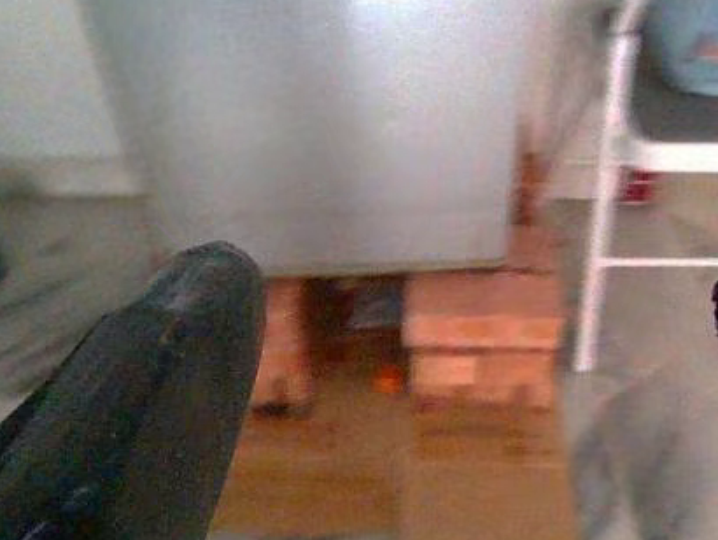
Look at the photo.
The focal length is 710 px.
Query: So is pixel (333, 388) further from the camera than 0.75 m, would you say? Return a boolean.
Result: True
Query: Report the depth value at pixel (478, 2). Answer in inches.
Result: Maybe 26.8 in.
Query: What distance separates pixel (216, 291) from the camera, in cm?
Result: The depth is 8.7 cm.
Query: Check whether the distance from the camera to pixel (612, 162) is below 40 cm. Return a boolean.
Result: False
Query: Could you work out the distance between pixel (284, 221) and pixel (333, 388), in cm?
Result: Somewhere around 29.3 cm.
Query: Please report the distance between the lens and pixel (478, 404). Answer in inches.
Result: It's roughly 39.5 in from the lens.
